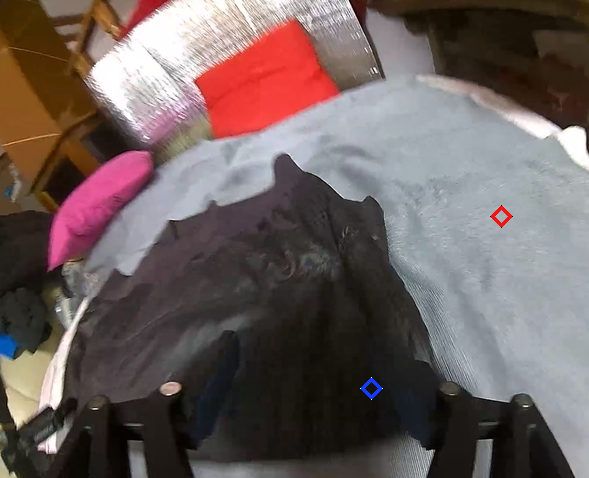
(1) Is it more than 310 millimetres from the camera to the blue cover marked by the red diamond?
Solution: No
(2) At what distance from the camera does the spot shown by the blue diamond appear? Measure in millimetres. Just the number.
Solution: 135
